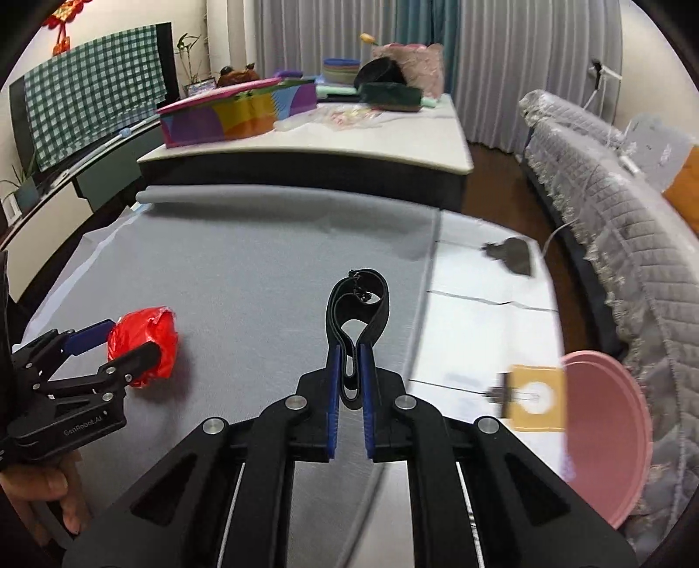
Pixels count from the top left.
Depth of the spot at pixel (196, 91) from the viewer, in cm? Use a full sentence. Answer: The spot at pixel (196, 91) lies at roughly 119 centimetres from the camera.
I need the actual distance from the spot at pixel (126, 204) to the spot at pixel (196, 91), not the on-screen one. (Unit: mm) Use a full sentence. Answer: Measured in 3D, the distance from the spot at pixel (126, 204) to the spot at pixel (196, 91) is 883 millimetres.
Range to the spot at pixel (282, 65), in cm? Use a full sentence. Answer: The z-distance from the camera to the spot at pixel (282, 65) is 160 centimetres.
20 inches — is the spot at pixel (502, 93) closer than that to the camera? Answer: No
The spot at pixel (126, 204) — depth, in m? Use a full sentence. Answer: The spot at pixel (126, 204) has a depth from the camera of 1.01 metres.
